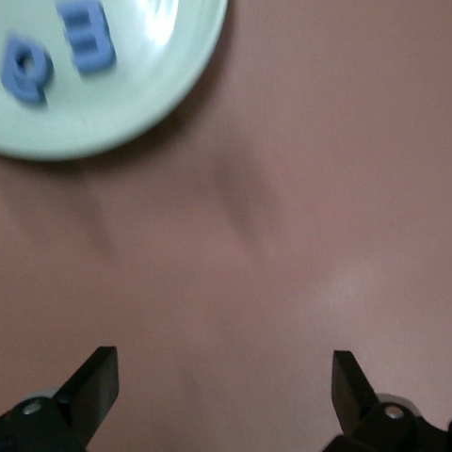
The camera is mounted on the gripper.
- what's the side-to-side gap from the fingers to the pale green plate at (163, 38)
a) 0.040 meters left b) 0.040 meters right
- a
- Determine the left-right offset of the small blue letter at (88, 33) from the fingertips.
a) 0.080 meters right b) 0.080 meters left
- b
- My camera shows the small blue letter at (88, 33); should I move up or down in this frame to point straight at it?
a) up b) down
- a
